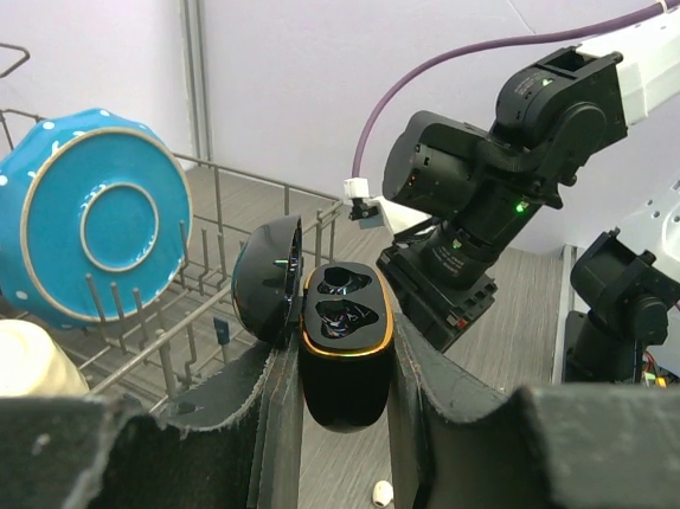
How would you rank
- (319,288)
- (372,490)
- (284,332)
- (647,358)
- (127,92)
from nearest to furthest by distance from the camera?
(284,332) < (319,288) < (372,490) < (647,358) < (127,92)

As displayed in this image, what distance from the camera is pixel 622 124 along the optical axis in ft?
1.029

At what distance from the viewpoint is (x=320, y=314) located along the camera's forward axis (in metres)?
0.124

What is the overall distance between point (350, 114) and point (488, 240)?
51.2 cm

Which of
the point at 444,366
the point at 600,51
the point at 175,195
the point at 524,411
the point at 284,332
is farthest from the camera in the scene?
the point at 175,195

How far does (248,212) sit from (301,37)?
307 mm

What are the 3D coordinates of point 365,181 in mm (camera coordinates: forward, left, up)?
(434, -24, 67)

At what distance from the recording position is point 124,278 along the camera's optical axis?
0.428 meters

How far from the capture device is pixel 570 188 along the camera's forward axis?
2.347ft

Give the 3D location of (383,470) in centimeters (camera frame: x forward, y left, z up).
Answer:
(37.1, -3.5, -17.5)

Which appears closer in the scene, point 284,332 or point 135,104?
point 284,332

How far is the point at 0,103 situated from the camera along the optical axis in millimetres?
613

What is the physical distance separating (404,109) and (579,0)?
0.280 metres

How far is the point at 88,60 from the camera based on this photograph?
708 mm

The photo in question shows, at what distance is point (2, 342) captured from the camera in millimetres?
296

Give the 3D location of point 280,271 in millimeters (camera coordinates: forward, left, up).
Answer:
(105, 13, -4)

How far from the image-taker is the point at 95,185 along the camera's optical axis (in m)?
0.386

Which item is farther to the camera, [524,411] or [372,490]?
[372,490]

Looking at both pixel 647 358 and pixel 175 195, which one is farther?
pixel 647 358

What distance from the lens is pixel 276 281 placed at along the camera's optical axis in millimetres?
104

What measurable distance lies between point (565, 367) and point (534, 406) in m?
0.518

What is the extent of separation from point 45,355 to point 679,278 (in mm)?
492

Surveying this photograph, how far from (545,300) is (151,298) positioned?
0.481 meters
